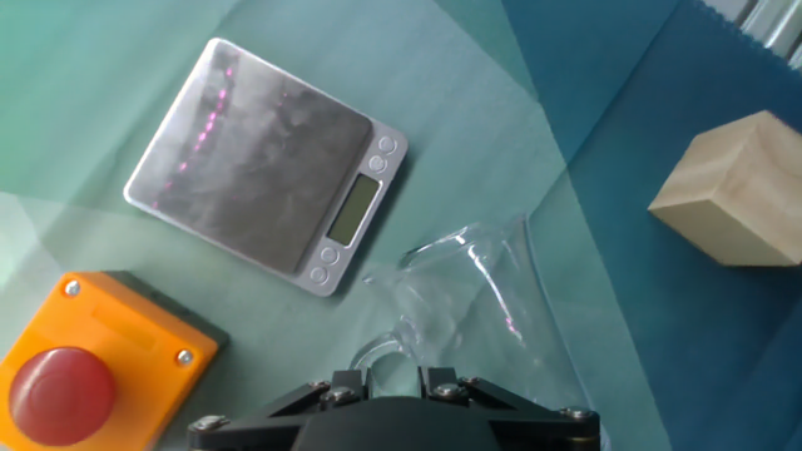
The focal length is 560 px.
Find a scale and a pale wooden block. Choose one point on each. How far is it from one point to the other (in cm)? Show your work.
Scale: at (268, 167), depth: about 31.1 cm
Pale wooden block: at (728, 201), depth: about 29.1 cm
Offset across the image: about 24.1 cm
Depth offset = 31.1 - 29.1 = 2.0 cm
Distance = sqrt(offset across the image^2 + depth offset^2) = sqrt(24.1^2 + 2.0^2) = 24.2 cm
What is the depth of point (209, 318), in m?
0.316
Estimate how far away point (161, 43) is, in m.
0.326
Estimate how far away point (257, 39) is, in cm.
33.2
